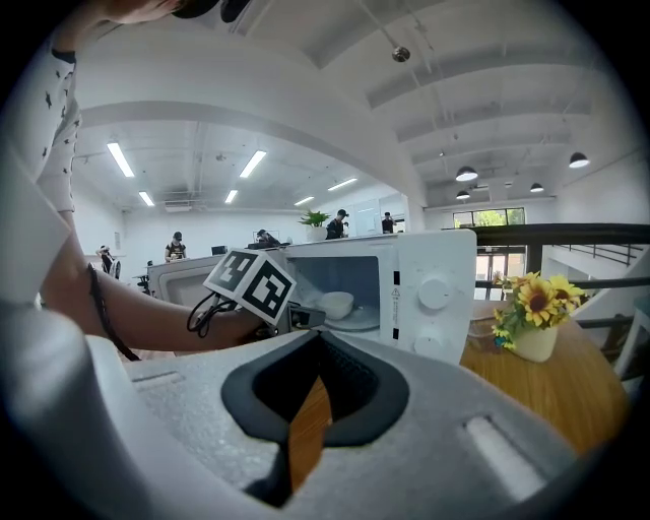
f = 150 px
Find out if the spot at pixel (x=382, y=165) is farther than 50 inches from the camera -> Yes
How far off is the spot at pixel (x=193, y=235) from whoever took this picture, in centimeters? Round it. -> 423 centimeters
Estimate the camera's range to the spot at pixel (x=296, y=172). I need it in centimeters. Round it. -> 421 centimeters
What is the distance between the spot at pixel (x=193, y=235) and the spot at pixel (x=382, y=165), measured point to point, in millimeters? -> 5821 millimeters
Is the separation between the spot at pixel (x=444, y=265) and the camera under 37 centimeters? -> Yes
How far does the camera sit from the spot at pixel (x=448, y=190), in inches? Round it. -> 168 inches
